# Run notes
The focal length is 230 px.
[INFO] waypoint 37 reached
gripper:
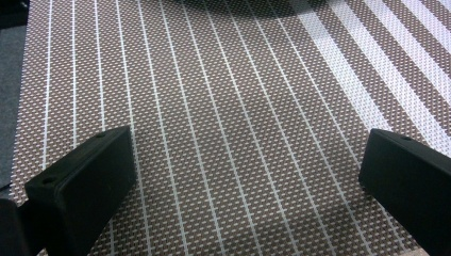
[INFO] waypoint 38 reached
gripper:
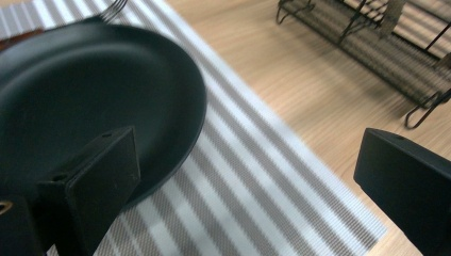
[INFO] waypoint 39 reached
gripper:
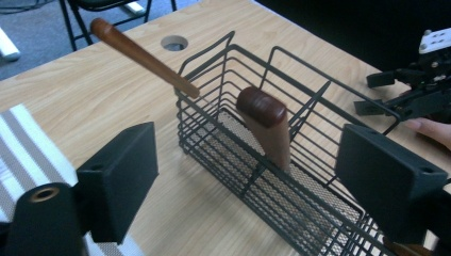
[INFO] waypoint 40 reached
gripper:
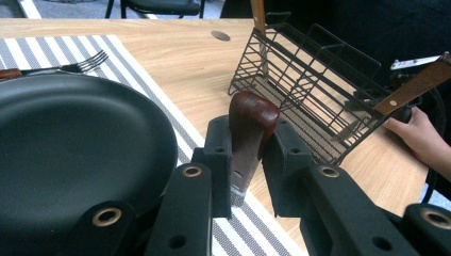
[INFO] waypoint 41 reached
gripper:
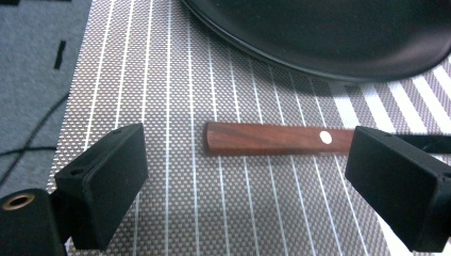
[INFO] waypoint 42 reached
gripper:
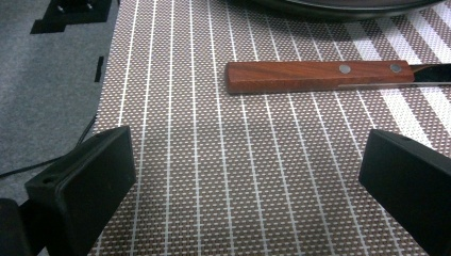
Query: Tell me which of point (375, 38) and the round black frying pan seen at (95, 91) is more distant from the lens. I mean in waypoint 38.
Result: point (375, 38)
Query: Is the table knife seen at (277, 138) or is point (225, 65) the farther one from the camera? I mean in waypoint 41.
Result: point (225, 65)
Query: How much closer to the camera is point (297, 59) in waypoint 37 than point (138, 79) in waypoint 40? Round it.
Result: 23cm
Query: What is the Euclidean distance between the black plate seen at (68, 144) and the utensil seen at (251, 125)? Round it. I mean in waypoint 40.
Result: approximately 23cm
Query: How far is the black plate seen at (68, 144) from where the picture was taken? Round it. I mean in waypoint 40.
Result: approximately 24cm
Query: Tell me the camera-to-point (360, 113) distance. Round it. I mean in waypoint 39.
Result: approximately 36cm
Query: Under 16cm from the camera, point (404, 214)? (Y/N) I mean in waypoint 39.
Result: Y
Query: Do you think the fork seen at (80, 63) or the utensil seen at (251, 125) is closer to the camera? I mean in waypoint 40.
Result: the utensil
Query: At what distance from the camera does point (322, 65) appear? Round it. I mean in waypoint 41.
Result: approximately 12cm
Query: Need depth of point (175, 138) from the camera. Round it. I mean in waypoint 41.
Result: approximately 12cm
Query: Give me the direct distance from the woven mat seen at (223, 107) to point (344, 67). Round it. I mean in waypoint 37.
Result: approximately 7cm
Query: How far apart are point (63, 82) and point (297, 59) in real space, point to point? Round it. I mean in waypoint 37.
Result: approximately 12cm
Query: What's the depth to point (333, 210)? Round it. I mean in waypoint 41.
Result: approximately 11cm
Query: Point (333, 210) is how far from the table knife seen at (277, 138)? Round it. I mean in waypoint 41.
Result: approximately 5cm
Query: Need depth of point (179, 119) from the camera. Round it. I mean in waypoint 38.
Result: approximately 20cm
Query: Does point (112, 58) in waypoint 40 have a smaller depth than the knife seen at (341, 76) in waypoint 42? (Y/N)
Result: N
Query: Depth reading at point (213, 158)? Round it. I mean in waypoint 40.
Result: approximately 8cm
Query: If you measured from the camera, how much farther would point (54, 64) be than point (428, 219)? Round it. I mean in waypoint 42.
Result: approximately 93cm
